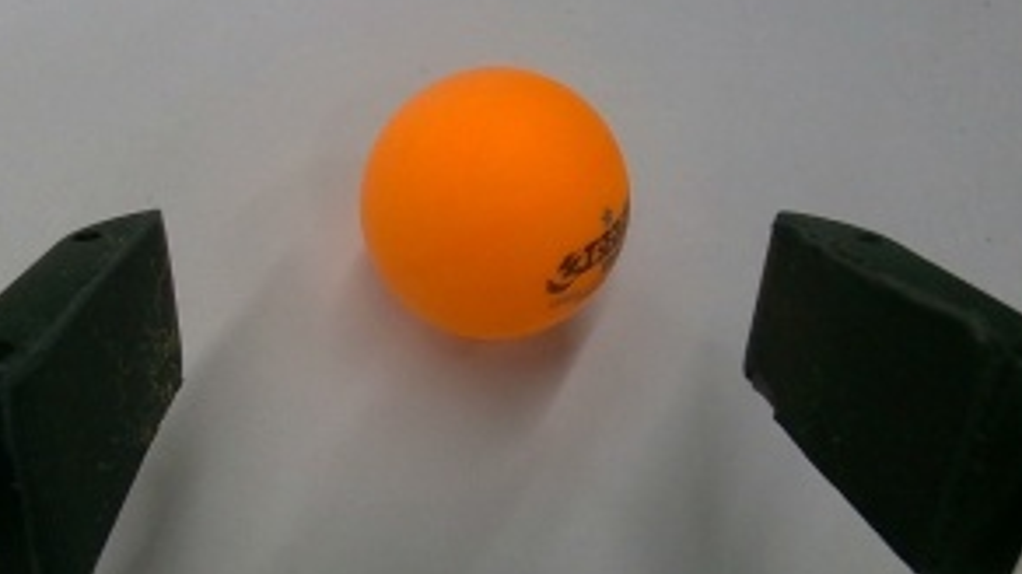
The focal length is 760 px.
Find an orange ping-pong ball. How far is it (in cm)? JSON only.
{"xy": [498, 204], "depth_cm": 9.7}
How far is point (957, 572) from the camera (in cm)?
7.3
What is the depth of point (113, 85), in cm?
13.8
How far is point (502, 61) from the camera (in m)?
0.156
